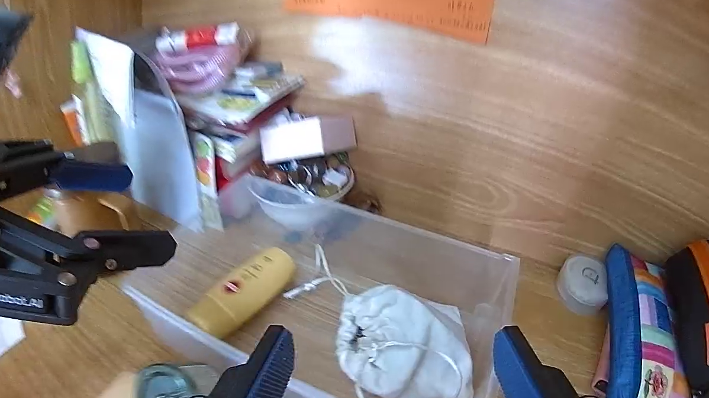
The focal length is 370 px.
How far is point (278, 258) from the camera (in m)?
0.313
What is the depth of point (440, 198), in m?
0.394
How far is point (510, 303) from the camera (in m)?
0.242
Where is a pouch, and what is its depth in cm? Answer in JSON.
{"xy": [403, 352], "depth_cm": 24.2}
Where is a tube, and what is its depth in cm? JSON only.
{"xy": [243, 293], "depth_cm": 28.1}
